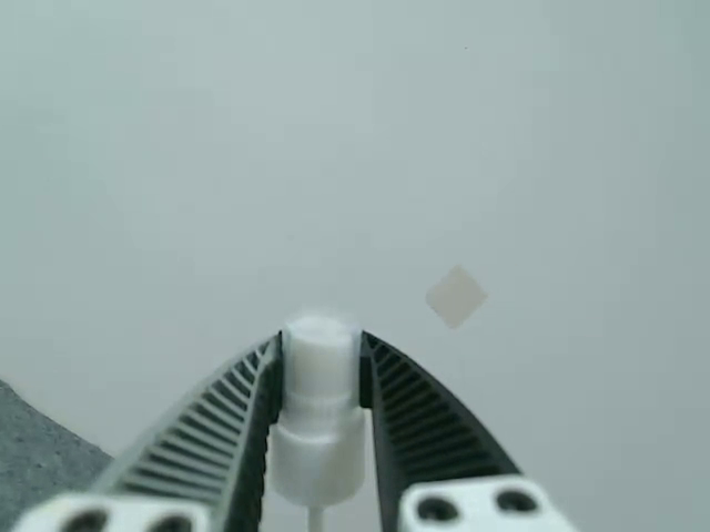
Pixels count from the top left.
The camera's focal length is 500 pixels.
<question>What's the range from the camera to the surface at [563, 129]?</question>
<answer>approx. 569 millimeters</answer>
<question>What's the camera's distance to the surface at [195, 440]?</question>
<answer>approx. 89 millimeters</answer>
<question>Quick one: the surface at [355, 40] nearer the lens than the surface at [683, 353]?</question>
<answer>yes</answer>
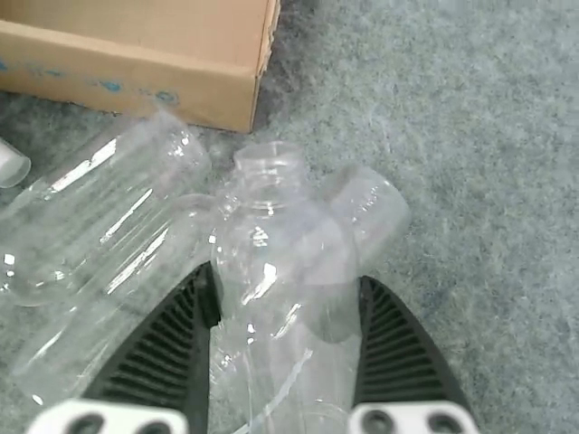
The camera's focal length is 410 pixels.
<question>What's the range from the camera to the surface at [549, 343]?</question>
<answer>approx. 205 millimeters</answer>
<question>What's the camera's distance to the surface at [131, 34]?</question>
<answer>approx. 216 millimeters</answer>
